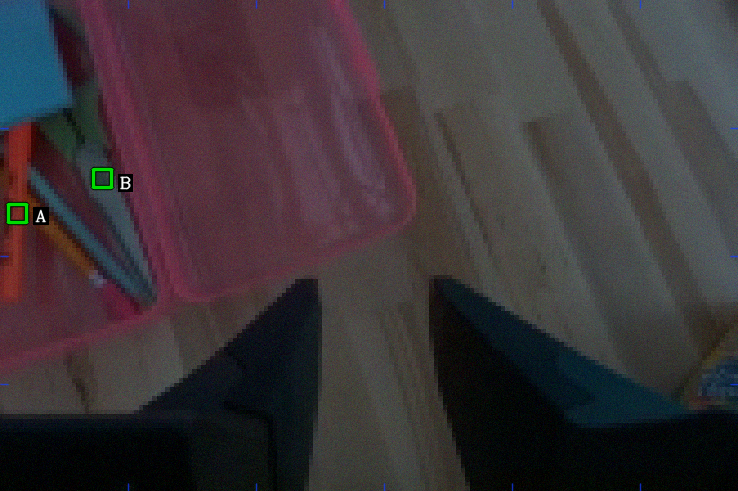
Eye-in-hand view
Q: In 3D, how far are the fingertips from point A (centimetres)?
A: Approximately 24.1 centimeters.
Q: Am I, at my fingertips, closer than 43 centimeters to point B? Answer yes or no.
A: Yes.
